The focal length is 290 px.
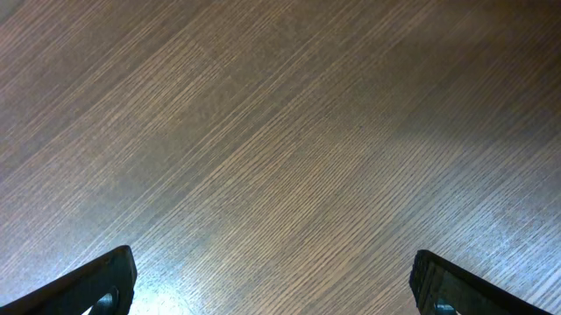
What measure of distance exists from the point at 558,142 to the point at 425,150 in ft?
0.36

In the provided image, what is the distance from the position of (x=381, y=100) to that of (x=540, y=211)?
0.16 meters

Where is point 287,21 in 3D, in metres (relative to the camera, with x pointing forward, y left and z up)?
(0.258, -0.009, 0.123)

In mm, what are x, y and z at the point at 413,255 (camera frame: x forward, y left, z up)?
(238, -114, -84)

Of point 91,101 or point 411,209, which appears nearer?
point 411,209

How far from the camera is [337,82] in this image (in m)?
0.25

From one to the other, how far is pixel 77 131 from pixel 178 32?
5.16 inches

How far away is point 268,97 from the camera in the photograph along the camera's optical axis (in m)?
0.25

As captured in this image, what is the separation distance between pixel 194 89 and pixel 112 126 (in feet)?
0.27

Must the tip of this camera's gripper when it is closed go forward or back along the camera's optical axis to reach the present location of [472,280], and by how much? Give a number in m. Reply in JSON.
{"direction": "back", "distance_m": 0.025}

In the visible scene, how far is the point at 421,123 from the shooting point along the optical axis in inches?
9.64

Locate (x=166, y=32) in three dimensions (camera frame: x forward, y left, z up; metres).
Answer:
(0.263, 0.103, 0.115)

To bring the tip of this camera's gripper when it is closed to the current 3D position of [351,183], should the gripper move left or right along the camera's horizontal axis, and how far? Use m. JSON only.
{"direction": "right", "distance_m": 0.063}

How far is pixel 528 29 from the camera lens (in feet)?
0.81

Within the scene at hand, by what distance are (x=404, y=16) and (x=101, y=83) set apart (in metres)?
0.28

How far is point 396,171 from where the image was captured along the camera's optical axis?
0.798 ft

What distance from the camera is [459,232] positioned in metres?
0.24

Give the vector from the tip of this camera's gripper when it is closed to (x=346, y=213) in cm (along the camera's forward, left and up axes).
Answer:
(14.9, -5.9, -1.4)

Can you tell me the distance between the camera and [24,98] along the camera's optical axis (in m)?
0.27

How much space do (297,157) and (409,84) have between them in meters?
0.12

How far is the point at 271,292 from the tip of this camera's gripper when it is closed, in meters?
0.17

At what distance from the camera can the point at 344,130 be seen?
248mm

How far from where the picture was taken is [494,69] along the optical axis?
245 millimetres

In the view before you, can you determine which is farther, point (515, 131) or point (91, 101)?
point (91, 101)
